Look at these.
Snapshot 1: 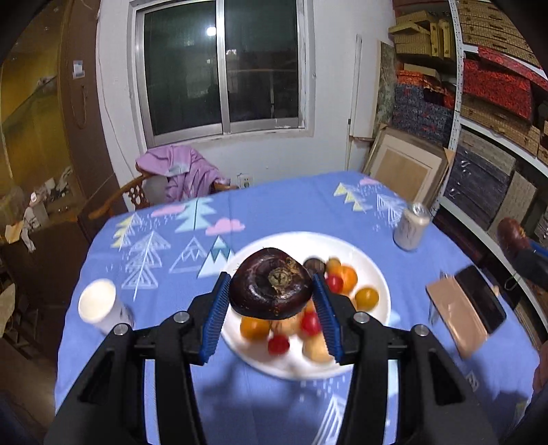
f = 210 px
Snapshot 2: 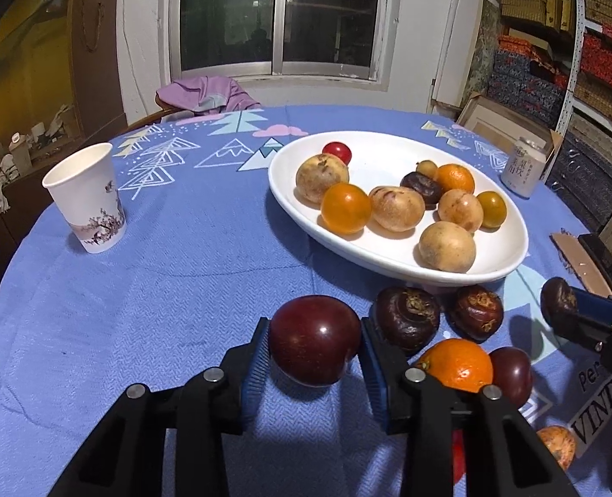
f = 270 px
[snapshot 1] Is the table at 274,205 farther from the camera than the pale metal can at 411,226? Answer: yes
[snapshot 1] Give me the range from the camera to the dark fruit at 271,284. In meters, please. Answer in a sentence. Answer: The camera is 0.108 m from the dark fruit at 271,284.
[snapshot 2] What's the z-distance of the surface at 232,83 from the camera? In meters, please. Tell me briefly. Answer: Roughly 0.857 m from the viewpoint.
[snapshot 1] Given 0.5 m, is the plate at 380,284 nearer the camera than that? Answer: yes
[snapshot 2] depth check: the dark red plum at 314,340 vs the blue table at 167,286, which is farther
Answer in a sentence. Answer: The blue table lies farther out.
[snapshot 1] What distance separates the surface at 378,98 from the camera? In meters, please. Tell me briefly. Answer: 1.215 m.
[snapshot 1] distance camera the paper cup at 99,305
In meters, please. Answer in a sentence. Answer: The paper cup at 99,305 sits about 0.204 m away.
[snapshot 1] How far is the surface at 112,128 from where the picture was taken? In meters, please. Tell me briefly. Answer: Close to 0.931 m.
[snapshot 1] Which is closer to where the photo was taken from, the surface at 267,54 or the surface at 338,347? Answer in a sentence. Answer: The surface at 338,347 is nearer.
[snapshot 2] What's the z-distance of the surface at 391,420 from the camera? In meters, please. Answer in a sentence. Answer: I'd estimate 0.060 m.
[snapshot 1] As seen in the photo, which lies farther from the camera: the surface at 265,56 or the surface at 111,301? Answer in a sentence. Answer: That would be the surface at 265,56.
